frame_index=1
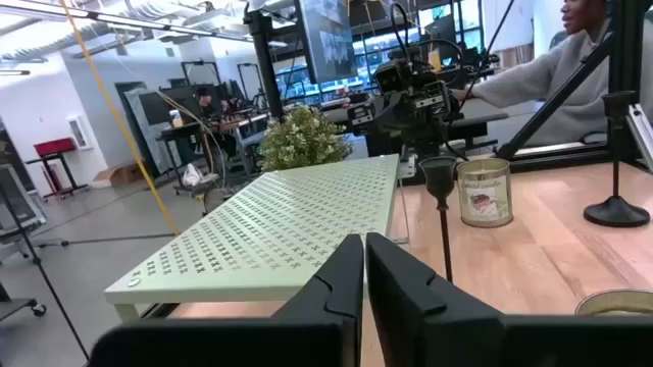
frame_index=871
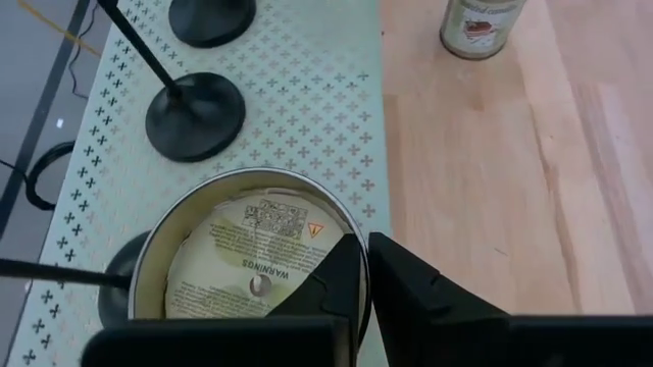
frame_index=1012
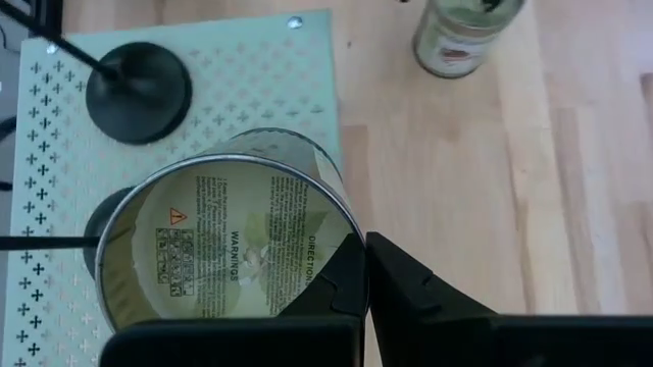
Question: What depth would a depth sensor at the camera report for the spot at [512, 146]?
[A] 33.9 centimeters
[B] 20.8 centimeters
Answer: A

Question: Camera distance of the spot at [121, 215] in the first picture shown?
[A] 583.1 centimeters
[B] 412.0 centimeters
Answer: B

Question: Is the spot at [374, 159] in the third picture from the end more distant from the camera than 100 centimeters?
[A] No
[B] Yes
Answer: A

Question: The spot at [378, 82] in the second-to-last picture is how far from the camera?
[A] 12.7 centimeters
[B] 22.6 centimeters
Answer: B

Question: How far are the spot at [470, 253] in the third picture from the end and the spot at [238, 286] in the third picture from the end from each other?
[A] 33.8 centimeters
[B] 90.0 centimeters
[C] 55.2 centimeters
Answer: A

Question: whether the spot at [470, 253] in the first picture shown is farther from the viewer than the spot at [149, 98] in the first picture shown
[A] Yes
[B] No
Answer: B

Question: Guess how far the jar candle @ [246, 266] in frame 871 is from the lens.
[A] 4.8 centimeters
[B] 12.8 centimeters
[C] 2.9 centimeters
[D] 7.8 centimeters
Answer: B

